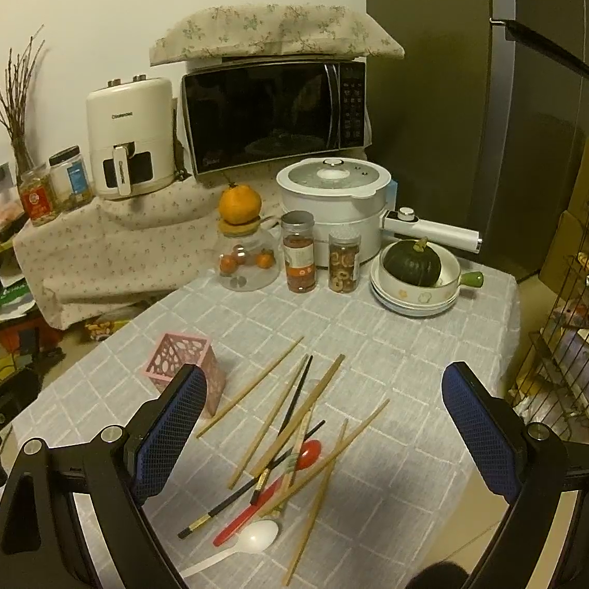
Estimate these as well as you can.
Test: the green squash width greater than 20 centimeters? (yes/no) no
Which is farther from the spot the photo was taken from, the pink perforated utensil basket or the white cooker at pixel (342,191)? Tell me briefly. The white cooker is further away.
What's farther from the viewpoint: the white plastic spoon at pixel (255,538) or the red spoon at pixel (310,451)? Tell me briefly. The red spoon, I'd say.
